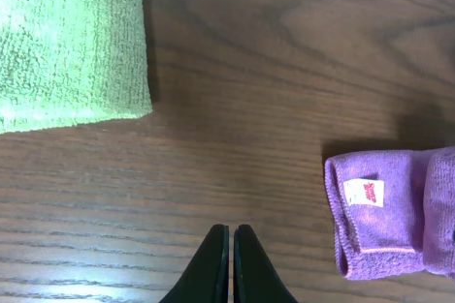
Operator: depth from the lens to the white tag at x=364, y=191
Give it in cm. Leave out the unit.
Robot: 25.3
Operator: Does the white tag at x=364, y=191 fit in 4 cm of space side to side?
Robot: yes
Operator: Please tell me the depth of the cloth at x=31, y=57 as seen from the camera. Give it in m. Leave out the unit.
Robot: 0.186
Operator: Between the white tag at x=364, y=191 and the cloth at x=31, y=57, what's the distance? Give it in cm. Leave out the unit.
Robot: 25.3
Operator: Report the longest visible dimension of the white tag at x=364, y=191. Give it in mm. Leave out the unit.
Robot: 31
